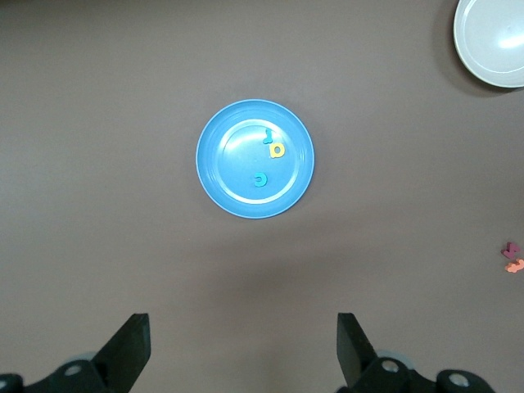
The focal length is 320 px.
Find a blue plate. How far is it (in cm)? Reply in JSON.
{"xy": [255, 155], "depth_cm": 54.6}
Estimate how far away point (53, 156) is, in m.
0.559
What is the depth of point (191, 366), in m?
0.602
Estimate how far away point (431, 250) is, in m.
0.564
